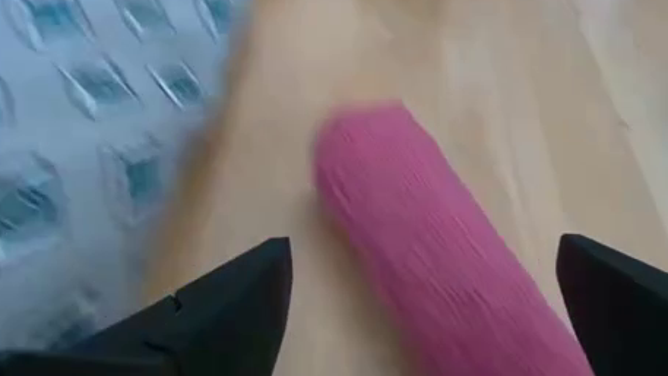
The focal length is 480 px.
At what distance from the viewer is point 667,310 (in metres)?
0.067

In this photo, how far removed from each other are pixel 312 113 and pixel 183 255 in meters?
0.076

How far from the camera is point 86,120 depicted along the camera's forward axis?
119 millimetres

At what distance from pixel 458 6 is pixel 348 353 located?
0.662 ft

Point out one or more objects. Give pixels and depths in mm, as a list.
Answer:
- roll (442, 259): 123 mm

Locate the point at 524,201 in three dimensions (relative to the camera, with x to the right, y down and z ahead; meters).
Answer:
(0.075, 0.005, 0.180)

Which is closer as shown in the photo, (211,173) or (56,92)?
(56,92)

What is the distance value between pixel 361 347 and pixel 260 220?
0.172ft

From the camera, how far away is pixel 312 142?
18.3 cm

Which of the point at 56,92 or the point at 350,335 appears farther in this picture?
the point at 350,335

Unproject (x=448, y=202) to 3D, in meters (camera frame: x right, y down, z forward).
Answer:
(0.032, 0.004, 0.130)

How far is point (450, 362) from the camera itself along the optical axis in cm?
11.9

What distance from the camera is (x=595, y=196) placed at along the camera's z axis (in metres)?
0.187

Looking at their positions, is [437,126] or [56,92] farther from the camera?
[437,126]

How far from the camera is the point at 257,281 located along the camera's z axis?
3.34 inches

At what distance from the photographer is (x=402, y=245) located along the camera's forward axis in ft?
0.420

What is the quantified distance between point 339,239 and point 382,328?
0.033m

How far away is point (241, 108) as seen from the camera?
0.188 metres
